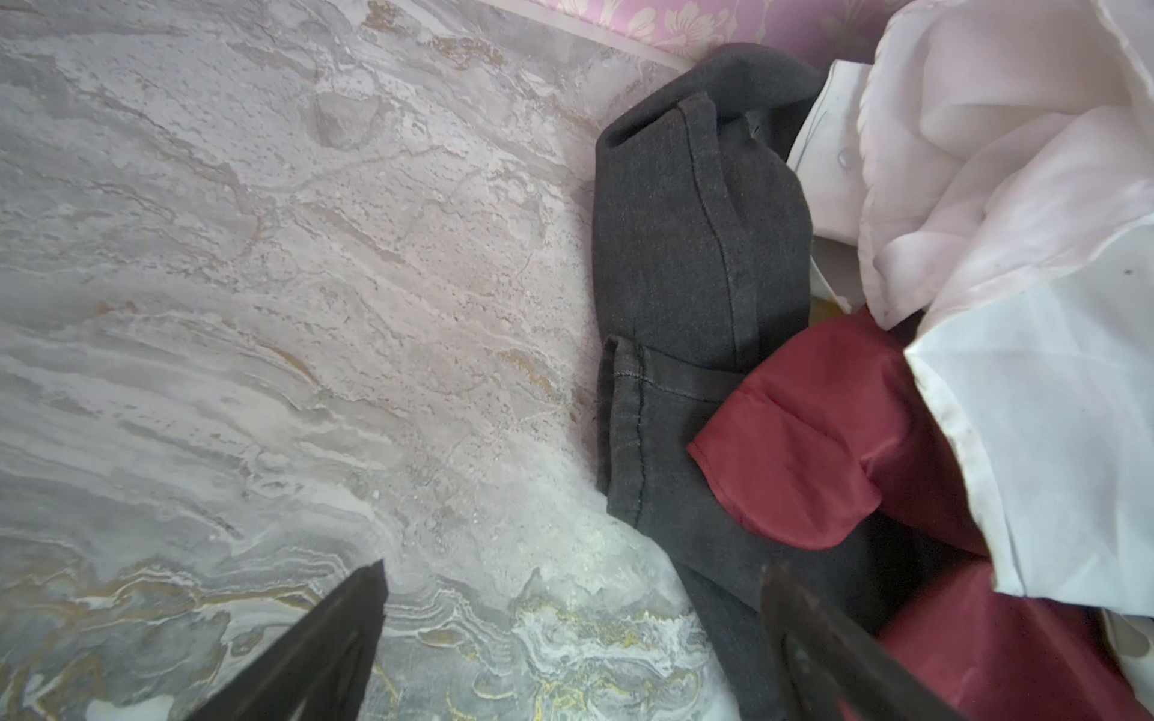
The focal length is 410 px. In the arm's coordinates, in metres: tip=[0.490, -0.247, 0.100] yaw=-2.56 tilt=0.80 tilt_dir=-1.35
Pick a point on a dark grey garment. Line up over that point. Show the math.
Dark grey garment: at (687, 281)
Spot straight below the gripper: (501, 537)
Error right in the image ≈ 0.078 m
Error up in the image ≈ 0.106 m
Image right, in the arm's axes = (cos(yaw), sin(yaw)) = (cos(-2.56), sin(-2.56)) = (-0.836, -0.549)
Image up, in the arm's axes = (-sin(yaw), cos(yaw)) = (0.549, -0.836)
Move = error right × image right + error up × image up = 0.078 × (-0.836, -0.549) + 0.106 × (0.549, -0.836) = (-0.007, -0.131) m
New position = tip + move = (0.490, -0.247) + (-0.007, -0.131) = (0.483, -0.378) m
Distance to move = √((-0.007)² + (-0.131)²) = 0.131 m
Lined up before moving (within 0.02 m)? 0.131 ≥ 0.02, so no
